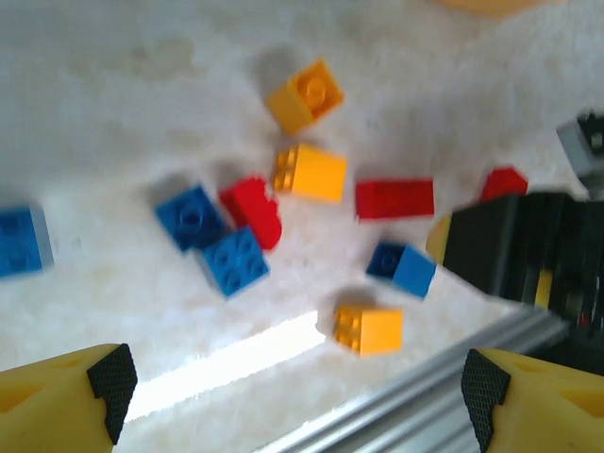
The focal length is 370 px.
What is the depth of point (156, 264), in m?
0.234
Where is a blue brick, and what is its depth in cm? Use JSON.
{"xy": [234, 261], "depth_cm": 21.8}
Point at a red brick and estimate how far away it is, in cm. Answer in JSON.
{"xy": [394, 198], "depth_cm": 29.1}
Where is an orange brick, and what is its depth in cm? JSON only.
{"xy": [368, 329], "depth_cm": 26.8}
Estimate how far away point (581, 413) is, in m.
0.061
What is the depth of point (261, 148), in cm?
26.5
